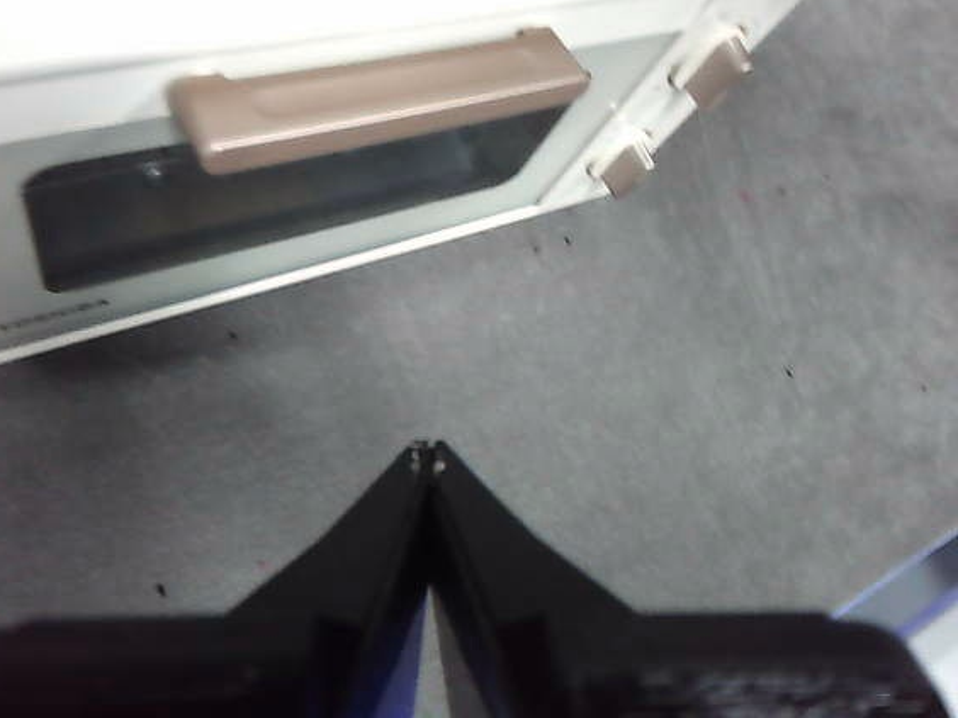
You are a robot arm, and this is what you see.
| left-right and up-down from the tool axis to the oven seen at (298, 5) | 37 millimetres left, 75 millimetres up |
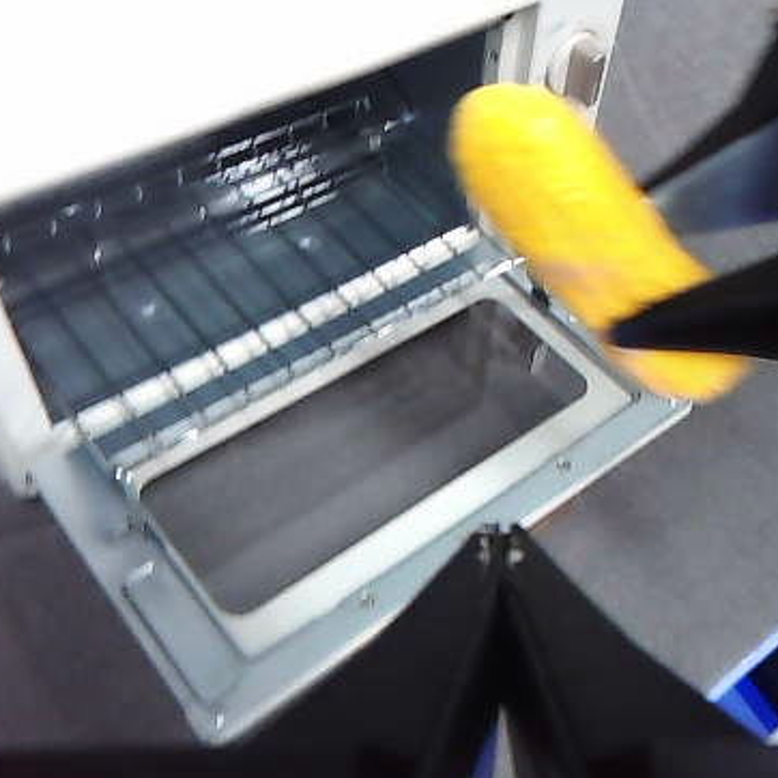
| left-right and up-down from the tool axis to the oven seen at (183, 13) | 132 millimetres left, 63 millimetres up |
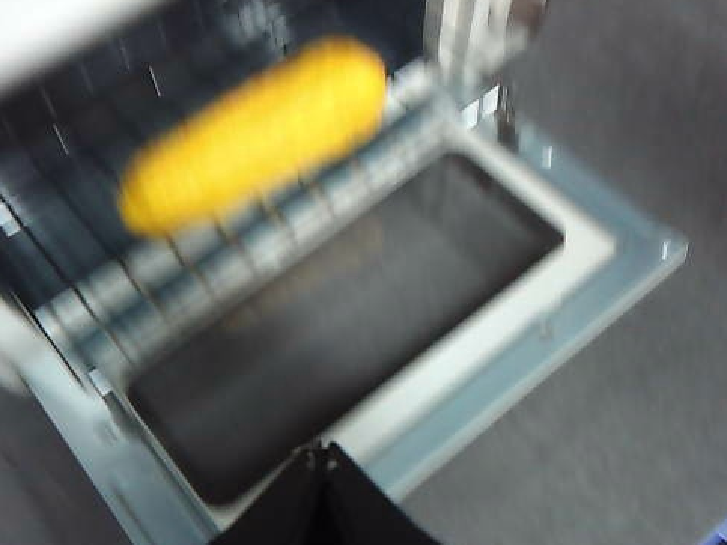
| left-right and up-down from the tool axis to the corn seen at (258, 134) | 29 millimetres left, 45 millimetres up |
